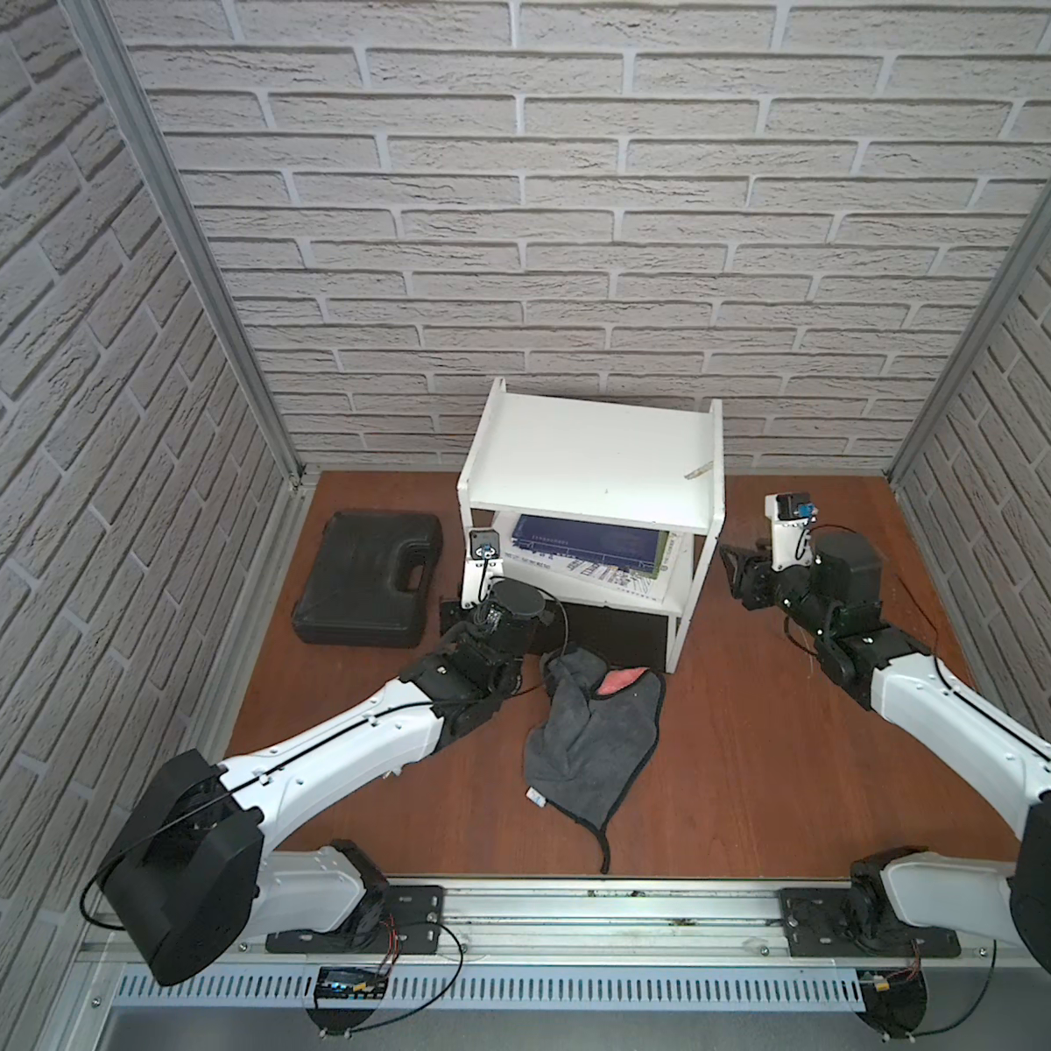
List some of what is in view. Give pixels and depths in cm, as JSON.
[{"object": "black plastic tool case", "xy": [338, 581], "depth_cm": 100.2}, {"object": "aluminium base rail", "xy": [546, 948], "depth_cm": 74.5}]
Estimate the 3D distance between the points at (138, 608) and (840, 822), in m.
0.95
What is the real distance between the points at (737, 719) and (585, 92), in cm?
85.1
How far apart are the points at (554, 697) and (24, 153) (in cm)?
83.9
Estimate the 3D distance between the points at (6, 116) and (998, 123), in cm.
111.3
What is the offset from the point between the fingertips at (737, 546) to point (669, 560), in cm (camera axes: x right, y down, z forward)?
-9.1, 1.9, 1.0
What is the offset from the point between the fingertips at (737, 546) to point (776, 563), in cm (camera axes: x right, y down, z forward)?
1.6, 1.8, -10.8
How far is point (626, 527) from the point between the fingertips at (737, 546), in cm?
22.3
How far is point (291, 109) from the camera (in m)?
0.79
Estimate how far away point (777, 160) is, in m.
0.84
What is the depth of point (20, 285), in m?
0.63
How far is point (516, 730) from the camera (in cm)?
89.4
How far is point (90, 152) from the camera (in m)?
0.73
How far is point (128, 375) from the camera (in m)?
0.79
